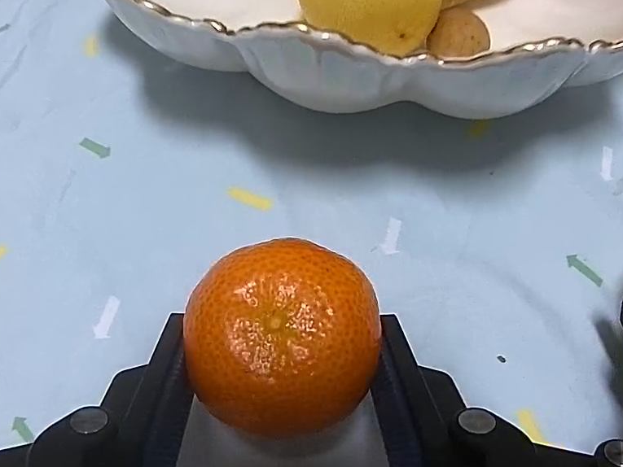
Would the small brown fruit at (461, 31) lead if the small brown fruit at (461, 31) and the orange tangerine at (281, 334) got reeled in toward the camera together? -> No.
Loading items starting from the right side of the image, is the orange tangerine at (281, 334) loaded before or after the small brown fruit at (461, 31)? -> After.
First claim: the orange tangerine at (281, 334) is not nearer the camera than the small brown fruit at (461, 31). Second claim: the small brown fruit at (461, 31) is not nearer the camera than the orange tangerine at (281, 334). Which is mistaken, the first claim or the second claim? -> The first claim.
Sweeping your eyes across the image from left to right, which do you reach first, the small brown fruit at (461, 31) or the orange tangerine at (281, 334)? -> The orange tangerine.
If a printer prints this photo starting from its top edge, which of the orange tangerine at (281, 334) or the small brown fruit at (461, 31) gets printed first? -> The small brown fruit.
